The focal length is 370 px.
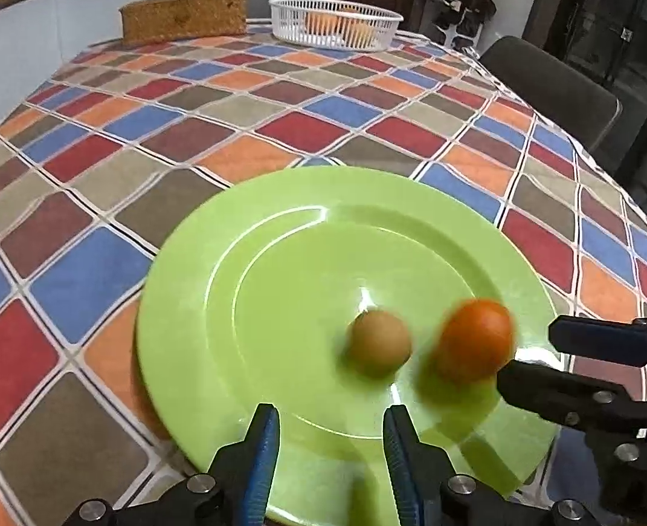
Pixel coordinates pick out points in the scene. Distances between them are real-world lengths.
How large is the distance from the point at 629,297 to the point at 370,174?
0.247 m

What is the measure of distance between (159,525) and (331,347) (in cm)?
12.5

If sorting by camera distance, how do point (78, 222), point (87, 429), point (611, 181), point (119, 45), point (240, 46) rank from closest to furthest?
point (87, 429)
point (78, 222)
point (611, 181)
point (240, 46)
point (119, 45)

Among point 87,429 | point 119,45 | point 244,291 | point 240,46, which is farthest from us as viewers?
point 119,45

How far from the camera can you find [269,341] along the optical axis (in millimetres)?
170

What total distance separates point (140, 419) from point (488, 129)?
18.38 inches

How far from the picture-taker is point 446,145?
0.355m

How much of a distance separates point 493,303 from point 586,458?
10.7 centimetres

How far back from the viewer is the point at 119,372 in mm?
154

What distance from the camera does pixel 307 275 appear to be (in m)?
0.201

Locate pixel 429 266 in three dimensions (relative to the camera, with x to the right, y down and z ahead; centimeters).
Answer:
(6.3, 0.1, 21.7)

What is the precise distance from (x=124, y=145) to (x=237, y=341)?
0.248 metres

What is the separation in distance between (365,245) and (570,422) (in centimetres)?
15.3

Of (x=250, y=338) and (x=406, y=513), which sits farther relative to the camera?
(x=250, y=338)

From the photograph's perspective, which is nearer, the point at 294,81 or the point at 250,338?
the point at 250,338

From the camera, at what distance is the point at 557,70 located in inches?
20.92

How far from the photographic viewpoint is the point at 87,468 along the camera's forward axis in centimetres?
11.9

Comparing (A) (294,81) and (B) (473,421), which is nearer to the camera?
(B) (473,421)

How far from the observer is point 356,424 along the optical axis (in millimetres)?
147

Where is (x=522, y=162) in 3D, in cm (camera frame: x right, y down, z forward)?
(22.3, -12.2, 37.0)

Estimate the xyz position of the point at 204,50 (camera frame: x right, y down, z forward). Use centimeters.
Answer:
(-20.3, -37.5, 54.6)

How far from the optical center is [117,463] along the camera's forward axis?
12.4cm

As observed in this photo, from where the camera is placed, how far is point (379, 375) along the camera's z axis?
0.163 m
